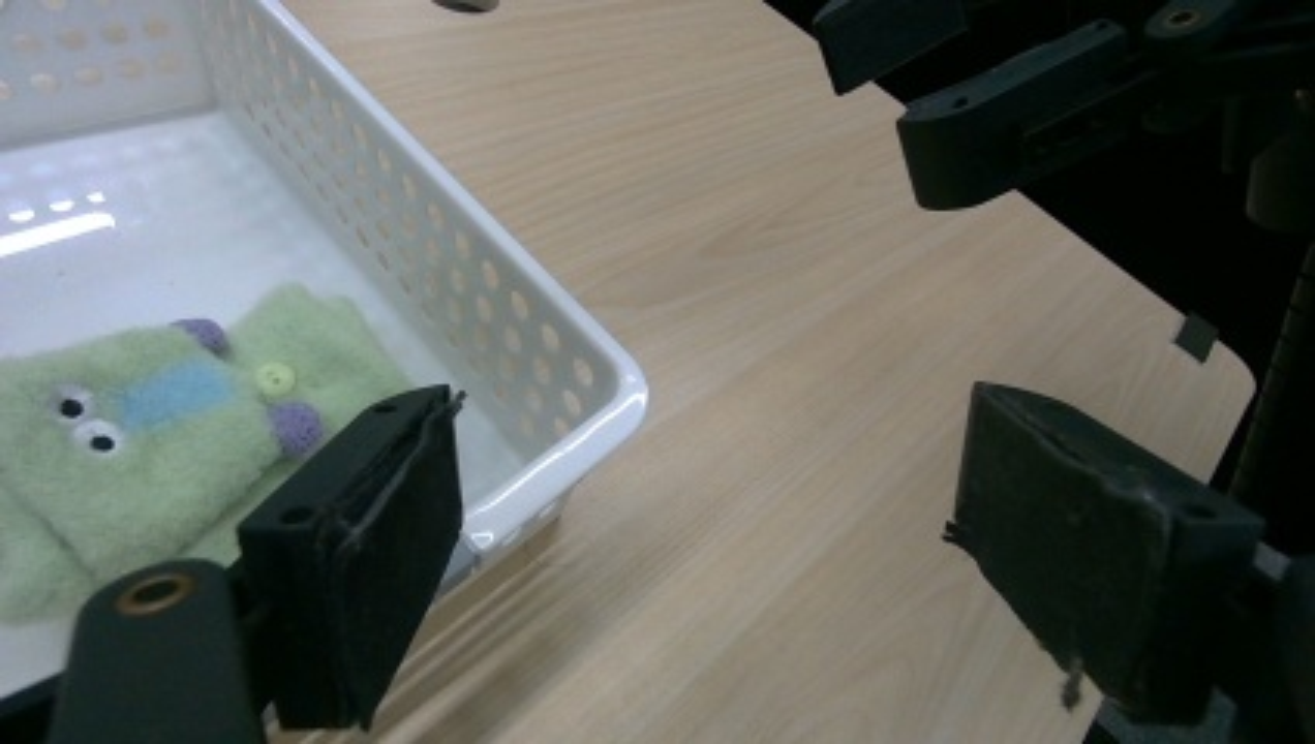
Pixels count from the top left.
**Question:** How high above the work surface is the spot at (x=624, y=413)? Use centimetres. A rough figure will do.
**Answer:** 8

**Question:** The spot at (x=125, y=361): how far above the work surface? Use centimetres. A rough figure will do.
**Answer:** 5

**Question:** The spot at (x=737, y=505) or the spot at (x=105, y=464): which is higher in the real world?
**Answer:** spot at (x=105, y=464)

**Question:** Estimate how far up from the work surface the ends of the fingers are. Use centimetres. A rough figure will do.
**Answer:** 14

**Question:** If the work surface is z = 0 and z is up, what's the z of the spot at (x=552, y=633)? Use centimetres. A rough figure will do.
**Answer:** 0

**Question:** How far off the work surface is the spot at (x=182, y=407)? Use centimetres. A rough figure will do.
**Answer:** 4

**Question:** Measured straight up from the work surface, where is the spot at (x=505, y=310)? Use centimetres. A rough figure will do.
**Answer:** 6

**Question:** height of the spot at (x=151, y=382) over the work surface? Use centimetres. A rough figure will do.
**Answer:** 5

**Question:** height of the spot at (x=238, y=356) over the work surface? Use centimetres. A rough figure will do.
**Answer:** 4

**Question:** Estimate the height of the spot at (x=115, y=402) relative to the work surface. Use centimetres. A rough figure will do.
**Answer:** 5

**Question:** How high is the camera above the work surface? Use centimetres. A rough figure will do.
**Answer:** 22

